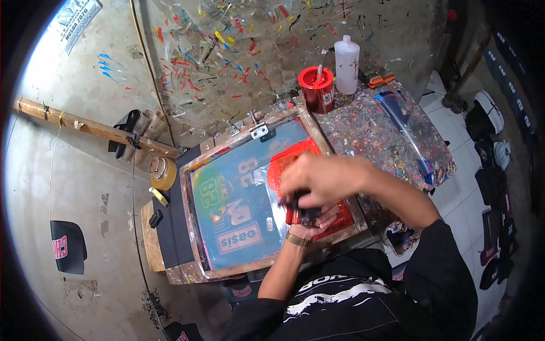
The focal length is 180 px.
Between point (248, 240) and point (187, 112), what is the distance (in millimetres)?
524

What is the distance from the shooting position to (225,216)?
1.885 ft

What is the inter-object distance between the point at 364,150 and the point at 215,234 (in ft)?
1.90

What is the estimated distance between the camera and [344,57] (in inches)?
16.91

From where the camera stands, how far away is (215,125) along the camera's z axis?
717 mm

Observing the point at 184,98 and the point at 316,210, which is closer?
the point at 316,210

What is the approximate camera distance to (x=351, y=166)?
0.23 meters

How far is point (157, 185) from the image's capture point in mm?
691

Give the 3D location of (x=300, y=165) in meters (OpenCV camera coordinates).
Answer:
(0.034, -0.011, 0.237)

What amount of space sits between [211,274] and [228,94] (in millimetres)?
642

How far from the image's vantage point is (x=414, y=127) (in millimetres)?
461

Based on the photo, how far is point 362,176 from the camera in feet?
0.73

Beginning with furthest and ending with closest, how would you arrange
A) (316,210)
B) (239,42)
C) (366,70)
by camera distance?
(366,70), (239,42), (316,210)

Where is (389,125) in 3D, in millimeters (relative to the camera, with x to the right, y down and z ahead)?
(399, -165, 498)

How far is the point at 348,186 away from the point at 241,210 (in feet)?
1.35

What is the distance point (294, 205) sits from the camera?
294 millimetres

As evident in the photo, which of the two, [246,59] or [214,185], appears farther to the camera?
[214,185]

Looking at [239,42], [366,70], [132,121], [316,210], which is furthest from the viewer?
[366,70]

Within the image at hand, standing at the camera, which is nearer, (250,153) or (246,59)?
(246,59)

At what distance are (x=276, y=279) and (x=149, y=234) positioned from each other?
733 mm

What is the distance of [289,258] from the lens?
352mm

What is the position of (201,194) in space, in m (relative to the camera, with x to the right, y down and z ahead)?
(-0.286, 0.081, 0.636)

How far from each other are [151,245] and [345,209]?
896mm
